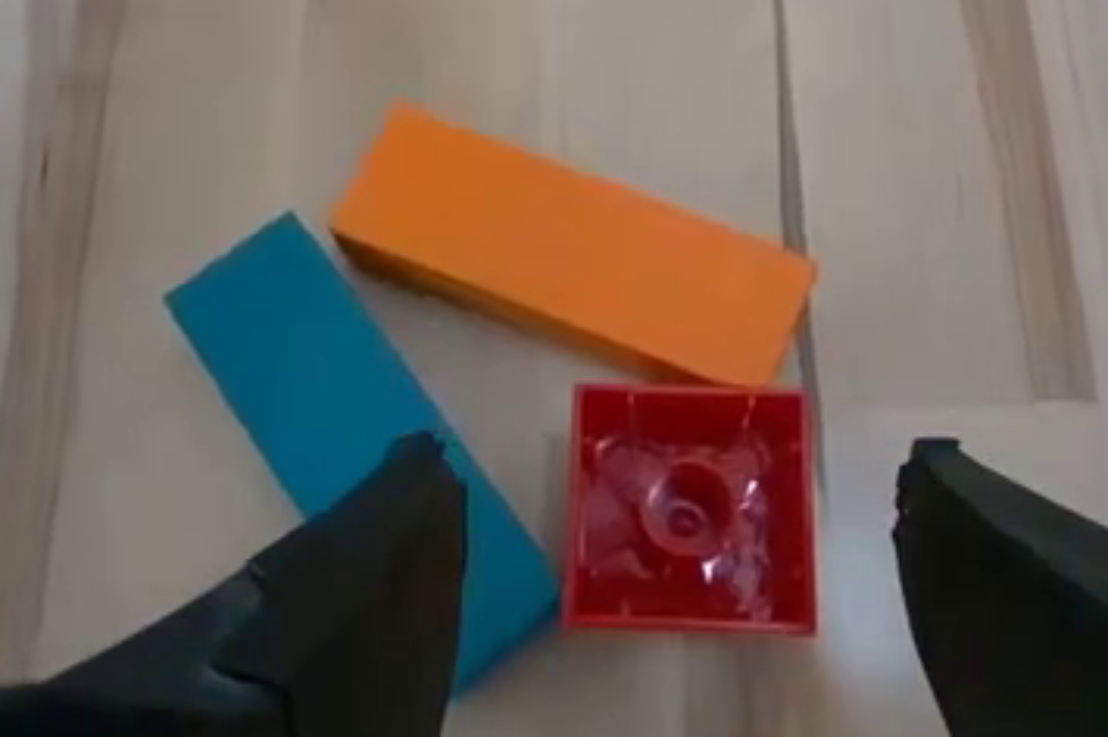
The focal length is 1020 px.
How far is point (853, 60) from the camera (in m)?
0.18
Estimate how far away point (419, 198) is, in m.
0.16
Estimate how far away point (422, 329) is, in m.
0.16
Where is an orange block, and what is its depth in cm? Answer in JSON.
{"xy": [469, 217], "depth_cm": 15.5}
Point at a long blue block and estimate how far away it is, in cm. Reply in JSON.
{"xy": [310, 373], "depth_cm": 14.9}
